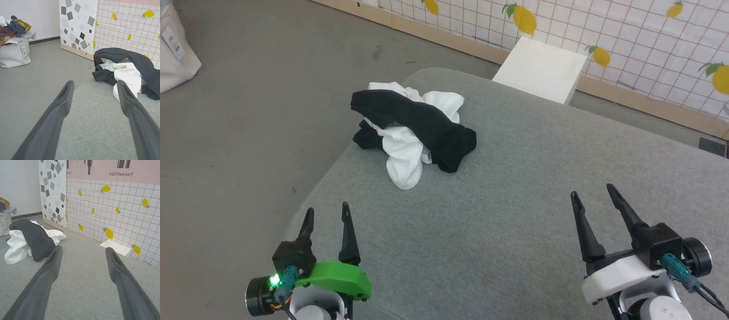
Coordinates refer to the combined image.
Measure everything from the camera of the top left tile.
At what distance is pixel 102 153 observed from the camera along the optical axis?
197mm

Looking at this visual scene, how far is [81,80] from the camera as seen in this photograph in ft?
3.37

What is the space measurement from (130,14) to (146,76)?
2.655 ft

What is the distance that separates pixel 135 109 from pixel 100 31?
3.769 ft

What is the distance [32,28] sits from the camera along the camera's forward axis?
1617mm

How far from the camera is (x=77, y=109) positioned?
0.28 m

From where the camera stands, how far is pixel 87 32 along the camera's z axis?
47.38 inches

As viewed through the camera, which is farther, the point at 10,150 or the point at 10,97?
the point at 10,97

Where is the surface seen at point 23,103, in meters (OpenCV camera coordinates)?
(-0.400, 0.167, 0.817)

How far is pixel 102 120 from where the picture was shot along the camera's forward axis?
0.25 metres

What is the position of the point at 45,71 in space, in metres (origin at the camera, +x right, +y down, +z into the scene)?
(-0.350, -0.089, 1.164)

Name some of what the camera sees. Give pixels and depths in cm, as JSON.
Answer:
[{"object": "white bin", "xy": [9, 54], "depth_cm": 110.3}]

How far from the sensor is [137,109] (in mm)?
87

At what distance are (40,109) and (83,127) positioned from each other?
1.966 feet

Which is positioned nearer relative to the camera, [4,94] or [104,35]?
[4,94]

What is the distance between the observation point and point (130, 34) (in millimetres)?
916

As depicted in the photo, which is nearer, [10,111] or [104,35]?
[10,111]

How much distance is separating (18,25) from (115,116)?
1.16m
